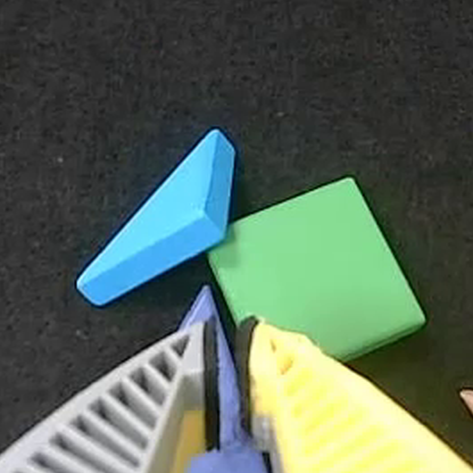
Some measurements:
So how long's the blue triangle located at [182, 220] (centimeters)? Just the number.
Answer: 4
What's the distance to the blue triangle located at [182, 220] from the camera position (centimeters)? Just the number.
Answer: 16
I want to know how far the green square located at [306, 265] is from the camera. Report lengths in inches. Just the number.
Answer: 7
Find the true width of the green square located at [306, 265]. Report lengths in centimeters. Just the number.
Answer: 3
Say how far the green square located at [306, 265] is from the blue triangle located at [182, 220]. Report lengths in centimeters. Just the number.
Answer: 3
